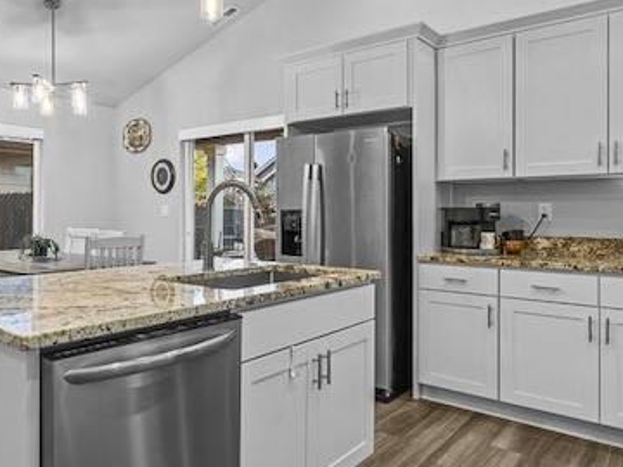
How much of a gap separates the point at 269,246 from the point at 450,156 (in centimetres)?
205

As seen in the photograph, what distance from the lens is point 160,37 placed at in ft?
16.7

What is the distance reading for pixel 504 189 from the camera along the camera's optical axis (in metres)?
3.94

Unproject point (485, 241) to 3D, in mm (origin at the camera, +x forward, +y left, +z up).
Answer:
(3736, -1065, -47)

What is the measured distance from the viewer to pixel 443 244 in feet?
12.8

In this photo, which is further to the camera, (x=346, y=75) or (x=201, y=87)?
(x=201, y=87)

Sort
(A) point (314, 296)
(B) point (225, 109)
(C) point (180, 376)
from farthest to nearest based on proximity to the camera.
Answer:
(B) point (225, 109) > (A) point (314, 296) > (C) point (180, 376)

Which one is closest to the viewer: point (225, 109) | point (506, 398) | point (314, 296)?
point (314, 296)

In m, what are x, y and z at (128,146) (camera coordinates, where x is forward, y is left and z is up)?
(6.11, 2.08, 0.99)

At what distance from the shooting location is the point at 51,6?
4111 millimetres

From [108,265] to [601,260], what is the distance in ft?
9.67

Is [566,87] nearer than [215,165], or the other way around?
[566,87]

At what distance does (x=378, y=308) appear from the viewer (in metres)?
3.62

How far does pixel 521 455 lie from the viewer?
2.91 metres

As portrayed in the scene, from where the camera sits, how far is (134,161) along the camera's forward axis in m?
6.10

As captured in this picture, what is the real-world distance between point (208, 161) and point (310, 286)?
12.6 ft

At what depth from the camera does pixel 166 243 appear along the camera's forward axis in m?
5.81

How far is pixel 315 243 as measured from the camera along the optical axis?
3792mm

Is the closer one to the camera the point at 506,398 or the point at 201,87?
the point at 506,398

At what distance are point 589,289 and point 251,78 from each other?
10.8ft

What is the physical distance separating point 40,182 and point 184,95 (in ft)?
5.90

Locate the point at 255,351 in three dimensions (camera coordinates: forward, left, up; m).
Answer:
(1.80, 0.19, -0.38)

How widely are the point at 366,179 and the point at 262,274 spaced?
1282 mm
